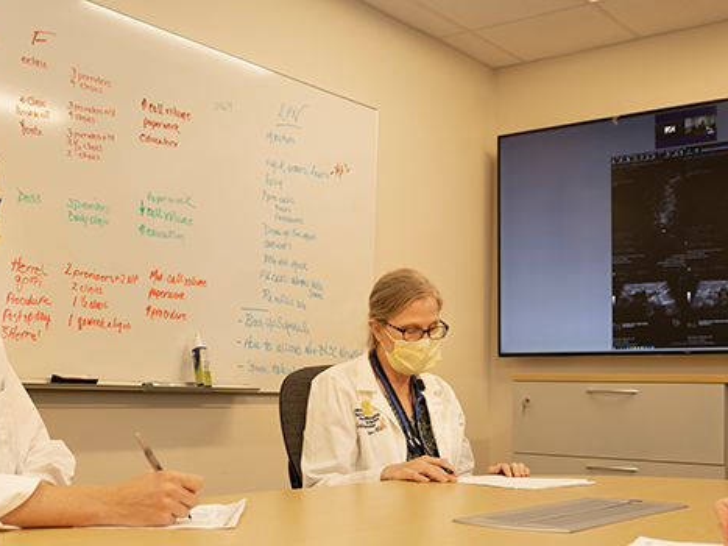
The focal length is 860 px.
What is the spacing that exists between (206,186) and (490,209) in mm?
1915

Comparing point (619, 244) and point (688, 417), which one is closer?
point (688, 417)

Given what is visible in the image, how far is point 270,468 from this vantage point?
136 inches

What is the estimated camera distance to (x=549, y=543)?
117cm

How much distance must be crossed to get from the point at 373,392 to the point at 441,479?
1.71 feet

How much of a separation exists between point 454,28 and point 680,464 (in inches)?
90.4

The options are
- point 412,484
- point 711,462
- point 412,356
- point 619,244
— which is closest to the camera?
point 412,484

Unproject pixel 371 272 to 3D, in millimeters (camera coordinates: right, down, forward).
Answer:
(38, -4, 3881)

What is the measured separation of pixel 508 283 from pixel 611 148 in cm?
87

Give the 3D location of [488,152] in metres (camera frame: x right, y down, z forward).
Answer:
(0.69, -0.66, 4.69)

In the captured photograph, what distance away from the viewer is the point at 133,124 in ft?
9.91

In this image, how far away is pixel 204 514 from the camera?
1.45m

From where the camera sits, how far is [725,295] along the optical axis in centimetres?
366

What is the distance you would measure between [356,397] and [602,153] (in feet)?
7.32

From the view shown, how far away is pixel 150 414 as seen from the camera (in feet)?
9.98

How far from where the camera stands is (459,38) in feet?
14.2

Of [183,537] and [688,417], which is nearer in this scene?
[183,537]

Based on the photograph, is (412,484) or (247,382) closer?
(412,484)

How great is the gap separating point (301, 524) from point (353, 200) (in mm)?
2581

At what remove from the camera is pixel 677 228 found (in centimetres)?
382

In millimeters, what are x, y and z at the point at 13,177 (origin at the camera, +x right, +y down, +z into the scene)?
(-1046, -288, 2692)

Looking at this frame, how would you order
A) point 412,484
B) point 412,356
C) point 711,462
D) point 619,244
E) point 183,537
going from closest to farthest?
point 183,537 → point 412,484 → point 412,356 → point 711,462 → point 619,244

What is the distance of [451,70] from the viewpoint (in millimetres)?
4457
